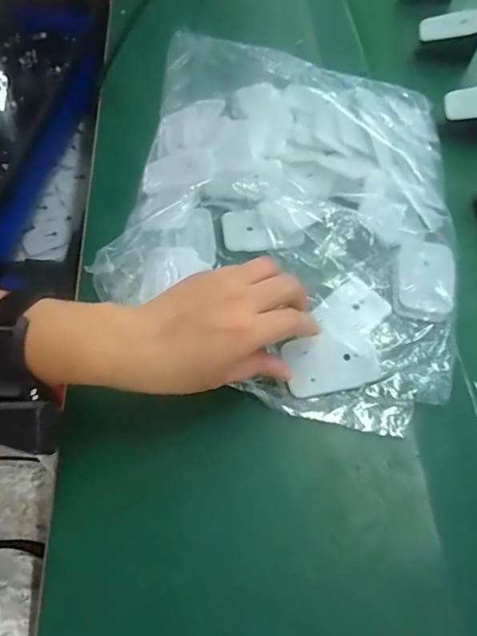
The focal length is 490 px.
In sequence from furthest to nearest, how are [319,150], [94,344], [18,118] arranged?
1. [18,118]
2. [319,150]
3. [94,344]

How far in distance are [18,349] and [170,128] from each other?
0.287m

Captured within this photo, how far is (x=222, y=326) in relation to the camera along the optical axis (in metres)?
0.287

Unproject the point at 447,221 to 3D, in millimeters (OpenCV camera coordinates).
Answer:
(183, -84, 424)

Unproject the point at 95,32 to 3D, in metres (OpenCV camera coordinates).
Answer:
(-0.232, -0.463, 0.786)

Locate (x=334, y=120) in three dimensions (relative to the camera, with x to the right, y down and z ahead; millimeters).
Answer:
(90, -185, 454)

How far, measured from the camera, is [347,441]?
33.5 centimetres

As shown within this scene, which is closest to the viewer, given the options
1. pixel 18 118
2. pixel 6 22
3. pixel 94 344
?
pixel 94 344

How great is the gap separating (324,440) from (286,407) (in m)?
0.035

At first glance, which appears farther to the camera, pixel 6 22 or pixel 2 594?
pixel 6 22

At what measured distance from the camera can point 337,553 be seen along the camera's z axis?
320 mm

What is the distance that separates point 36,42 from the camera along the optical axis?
80.9cm

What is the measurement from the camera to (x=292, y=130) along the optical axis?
17.78 inches

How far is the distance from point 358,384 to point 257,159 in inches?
8.78

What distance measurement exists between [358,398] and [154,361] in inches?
6.15

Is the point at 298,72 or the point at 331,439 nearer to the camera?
the point at 331,439

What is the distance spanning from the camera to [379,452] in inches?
13.03

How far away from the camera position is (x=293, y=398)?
35.3cm

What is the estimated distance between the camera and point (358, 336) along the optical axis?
14.00 inches

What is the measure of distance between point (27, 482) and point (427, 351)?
1.204 ft

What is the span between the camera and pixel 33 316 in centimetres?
28.9

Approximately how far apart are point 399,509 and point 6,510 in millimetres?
328

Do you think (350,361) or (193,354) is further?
(350,361)
